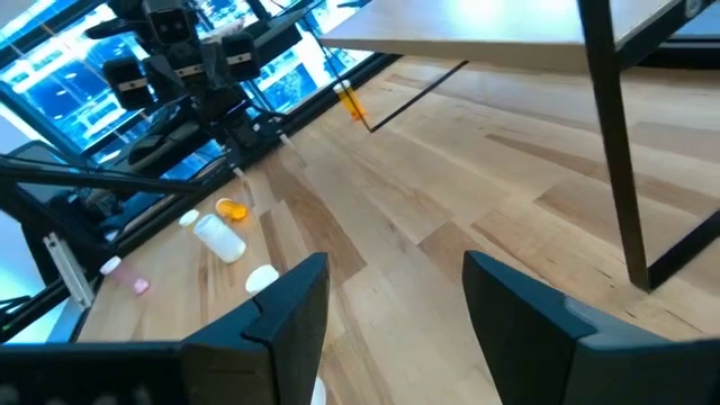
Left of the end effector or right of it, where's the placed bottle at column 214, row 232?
left

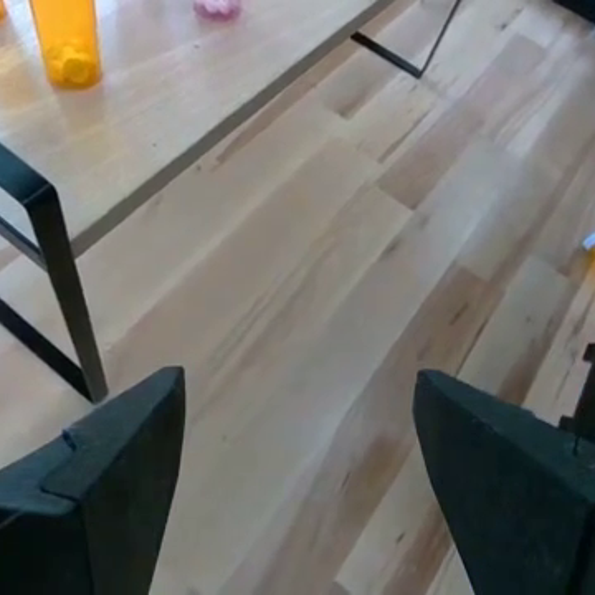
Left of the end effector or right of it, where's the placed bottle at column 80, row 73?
left

